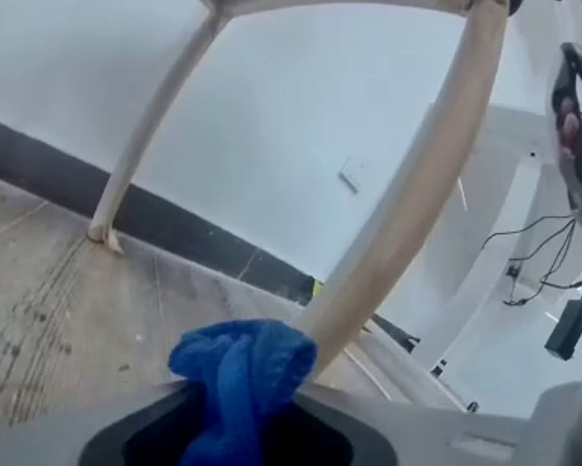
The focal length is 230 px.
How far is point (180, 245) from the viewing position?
0.380 metres

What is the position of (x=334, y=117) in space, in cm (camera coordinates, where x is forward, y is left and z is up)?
(50.5, -10.4, 25.5)

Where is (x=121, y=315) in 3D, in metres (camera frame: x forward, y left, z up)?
(0.163, 0.155, -0.075)

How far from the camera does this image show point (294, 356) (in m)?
0.082

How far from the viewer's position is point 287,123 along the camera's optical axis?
1.463ft

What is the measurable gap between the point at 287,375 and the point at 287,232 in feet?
1.487

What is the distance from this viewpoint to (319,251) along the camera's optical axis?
605mm

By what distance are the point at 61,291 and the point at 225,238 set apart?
316 millimetres

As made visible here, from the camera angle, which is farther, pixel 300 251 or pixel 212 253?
pixel 300 251

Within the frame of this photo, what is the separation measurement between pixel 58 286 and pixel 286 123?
1.487ft

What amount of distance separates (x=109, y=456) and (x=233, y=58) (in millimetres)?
490

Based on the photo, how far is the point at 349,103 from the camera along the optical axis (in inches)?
20.37

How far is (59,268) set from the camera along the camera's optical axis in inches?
5.91

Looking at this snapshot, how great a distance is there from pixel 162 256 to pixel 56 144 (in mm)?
255

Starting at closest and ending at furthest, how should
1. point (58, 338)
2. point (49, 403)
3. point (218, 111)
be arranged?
point (49, 403), point (58, 338), point (218, 111)

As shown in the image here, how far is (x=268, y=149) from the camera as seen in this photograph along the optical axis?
43.9cm

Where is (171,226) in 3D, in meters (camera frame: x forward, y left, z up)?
(0.362, 0.205, 0.017)

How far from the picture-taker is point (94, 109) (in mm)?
250

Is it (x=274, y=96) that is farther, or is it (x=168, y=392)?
(x=274, y=96)

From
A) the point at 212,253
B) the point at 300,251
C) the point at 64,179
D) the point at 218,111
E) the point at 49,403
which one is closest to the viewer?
the point at 49,403

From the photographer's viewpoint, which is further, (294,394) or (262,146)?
(262,146)

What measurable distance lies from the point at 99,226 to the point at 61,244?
6.0 centimetres

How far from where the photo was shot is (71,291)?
0.460 ft
